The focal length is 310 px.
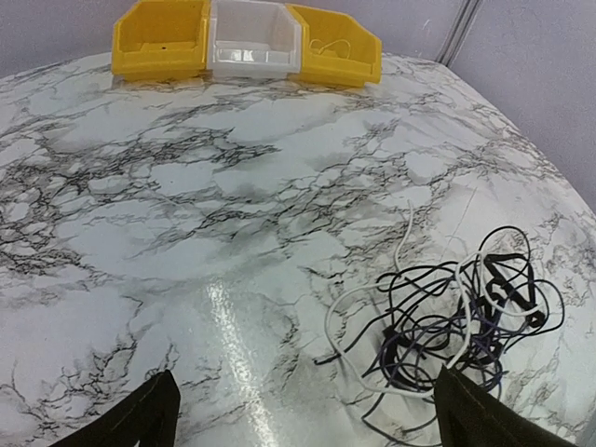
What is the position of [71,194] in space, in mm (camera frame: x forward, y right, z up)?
(217, -199, 30)

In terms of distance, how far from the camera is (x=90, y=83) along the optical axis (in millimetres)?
325

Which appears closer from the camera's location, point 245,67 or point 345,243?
point 345,243

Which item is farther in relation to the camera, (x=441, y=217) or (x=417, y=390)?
(x=441, y=217)

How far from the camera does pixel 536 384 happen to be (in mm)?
197

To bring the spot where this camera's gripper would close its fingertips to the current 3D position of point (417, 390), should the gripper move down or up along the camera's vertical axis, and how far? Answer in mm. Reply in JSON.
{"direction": "down", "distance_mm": 54}

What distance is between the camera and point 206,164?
0.887ft

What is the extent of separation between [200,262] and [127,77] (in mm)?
291

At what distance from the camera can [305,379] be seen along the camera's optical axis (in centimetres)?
17.7

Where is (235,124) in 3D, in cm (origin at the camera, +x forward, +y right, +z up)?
(31.6, -7.3, 11.2)

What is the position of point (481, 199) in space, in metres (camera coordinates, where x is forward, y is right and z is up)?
(0.333, 0.212, 0.036)

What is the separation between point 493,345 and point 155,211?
28.0cm

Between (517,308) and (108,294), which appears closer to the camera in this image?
(108,294)

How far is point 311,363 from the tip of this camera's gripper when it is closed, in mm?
95

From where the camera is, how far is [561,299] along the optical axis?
0.863 feet

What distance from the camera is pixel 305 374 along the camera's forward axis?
7.02 inches

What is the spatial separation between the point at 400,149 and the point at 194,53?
27.7 cm

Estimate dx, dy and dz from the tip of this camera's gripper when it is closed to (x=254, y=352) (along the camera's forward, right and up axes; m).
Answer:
(0.087, -0.031, -0.022)

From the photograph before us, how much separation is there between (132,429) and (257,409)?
110 millimetres

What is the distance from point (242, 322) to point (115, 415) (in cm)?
13.0

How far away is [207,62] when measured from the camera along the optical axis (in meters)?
0.335

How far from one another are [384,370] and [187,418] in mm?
125

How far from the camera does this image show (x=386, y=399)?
6.94 inches

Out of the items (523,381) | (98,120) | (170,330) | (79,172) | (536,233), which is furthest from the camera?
(536,233)

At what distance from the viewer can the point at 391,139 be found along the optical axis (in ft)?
1.192

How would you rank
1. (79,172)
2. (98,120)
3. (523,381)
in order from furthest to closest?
1. (98,120)
2. (79,172)
3. (523,381)

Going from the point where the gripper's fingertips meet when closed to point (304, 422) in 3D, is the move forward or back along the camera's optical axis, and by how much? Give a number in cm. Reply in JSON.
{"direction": "forward", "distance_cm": 6.7}
